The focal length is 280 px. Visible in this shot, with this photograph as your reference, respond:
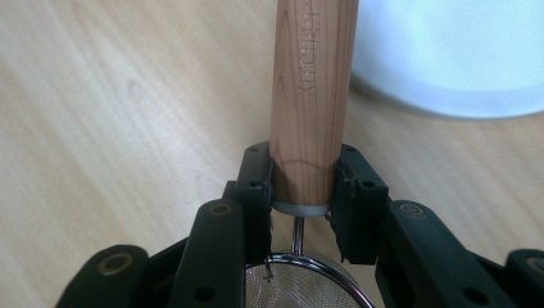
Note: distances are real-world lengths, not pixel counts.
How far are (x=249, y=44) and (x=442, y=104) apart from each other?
10.4 cm

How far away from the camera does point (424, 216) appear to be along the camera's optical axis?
0.069 metres

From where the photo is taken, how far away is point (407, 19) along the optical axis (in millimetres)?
142

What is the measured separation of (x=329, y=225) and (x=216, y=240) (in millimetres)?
90

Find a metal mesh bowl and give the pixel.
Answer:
(302,282)

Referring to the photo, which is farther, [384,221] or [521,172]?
[521,172]

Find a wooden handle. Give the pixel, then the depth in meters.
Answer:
(314,77), 0.084 meters

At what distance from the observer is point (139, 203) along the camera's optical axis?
150mm

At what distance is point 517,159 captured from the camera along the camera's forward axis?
14.8cm

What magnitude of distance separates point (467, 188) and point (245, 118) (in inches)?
4.91

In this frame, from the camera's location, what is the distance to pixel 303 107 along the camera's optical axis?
0.086 metres

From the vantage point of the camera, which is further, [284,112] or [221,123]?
[221,123]

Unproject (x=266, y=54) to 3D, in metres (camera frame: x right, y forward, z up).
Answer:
(-0.003, 0.149, 0.053)

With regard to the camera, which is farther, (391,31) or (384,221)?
(391,31)

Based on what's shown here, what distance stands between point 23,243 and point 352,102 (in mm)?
194

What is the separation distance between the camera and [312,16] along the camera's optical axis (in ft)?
0.263

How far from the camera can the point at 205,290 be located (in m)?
0.049

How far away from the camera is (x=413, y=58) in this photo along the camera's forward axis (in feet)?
0.462

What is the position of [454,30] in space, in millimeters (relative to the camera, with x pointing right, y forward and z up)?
(94, 142, 63)
